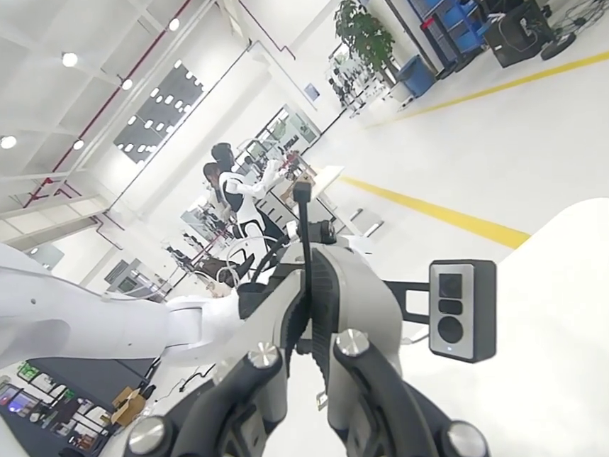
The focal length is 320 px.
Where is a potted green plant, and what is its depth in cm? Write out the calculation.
Position in the image: (366, 37)
Edges: (336, 10), (395, 66)
Span in the image = √((395 - 336)² + (66 - 10)²) = 81 px
Physical span ≈ 117.8 cm
Distance from the camera = focal length · physical span / span in the image = 320 · 117.8 / 81 = 465.4 cm
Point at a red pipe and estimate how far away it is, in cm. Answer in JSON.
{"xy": [47, 178], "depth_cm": 593.2}
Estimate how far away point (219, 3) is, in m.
6.089
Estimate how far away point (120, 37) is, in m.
5.342
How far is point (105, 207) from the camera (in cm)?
637.6
